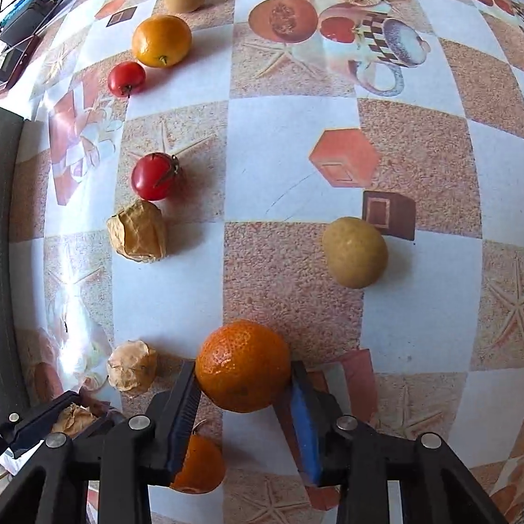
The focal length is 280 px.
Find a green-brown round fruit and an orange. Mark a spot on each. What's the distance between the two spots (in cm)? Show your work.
Green-brown round fruit: at (354, 248), depth ≈ 10.6 cm
Orange: at (241, 366), depth ≈ 10.4 cm
Gap in the image plane ≈ 6.4 cm
Depth gap = 10.6 − 10.4 = 0.2 cm
Straight-line distance = √(gap in the image plane² + depth gap²) = √(6.4² + 0.2²) = 6.4 cm
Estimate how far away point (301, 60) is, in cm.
12.1
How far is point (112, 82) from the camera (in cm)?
13.0
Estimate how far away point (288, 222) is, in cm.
13.5
